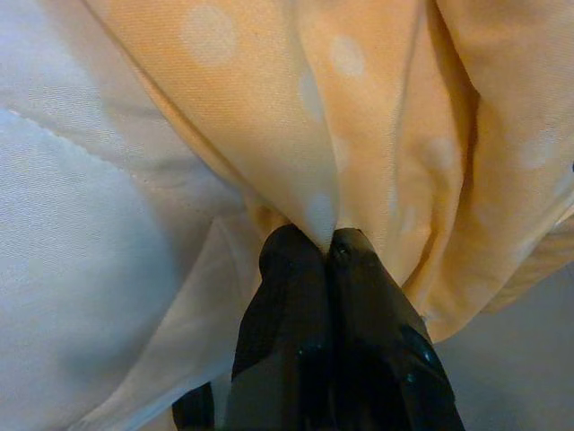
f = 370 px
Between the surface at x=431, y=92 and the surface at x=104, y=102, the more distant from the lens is the surface at x=431, y=92.
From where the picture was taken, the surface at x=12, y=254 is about 8.0 cm away.
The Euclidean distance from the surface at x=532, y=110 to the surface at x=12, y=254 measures 12.7 cm.
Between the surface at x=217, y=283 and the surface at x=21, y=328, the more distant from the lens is the surface at x=217, y=283.
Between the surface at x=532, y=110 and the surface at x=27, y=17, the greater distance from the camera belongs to the surface at x=532, y=110.
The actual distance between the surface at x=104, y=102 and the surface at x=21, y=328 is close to 5.8 cm.
